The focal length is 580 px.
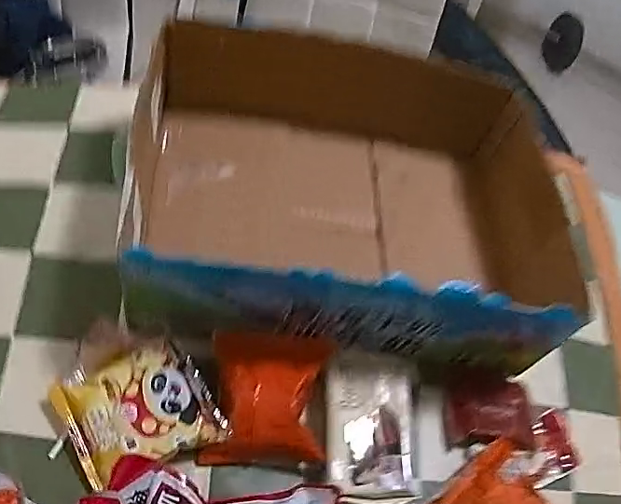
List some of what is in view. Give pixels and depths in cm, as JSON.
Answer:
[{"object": "empty brown cardboard box", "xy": [340, 211], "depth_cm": 50.6}, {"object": "green-and-cream checkered tablecloth", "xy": [5, 297], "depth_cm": 38.9}]

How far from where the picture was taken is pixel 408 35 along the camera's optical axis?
1144 mm

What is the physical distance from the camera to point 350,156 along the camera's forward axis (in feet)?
1.789

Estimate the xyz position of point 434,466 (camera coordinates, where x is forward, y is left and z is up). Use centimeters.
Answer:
(40.7, -10.0, -15.4)

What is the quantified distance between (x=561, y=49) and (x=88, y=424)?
2478mm

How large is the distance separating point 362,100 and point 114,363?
1.078 feet

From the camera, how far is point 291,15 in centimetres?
110.7

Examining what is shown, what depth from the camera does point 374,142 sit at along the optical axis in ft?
1.854

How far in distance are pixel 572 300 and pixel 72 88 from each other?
489mm

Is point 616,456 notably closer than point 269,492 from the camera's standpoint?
No

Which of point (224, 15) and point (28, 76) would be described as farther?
point (224, 15)

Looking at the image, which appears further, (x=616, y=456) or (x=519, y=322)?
(x=616, y=456)

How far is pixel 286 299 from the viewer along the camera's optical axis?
351mm

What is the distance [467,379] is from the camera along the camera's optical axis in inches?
17.67

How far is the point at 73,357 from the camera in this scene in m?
0.377

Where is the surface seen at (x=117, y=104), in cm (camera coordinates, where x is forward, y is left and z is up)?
(52.7, 17.6, 15.1)

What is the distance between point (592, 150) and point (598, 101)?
0.443 meters

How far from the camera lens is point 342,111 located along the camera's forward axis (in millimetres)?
538
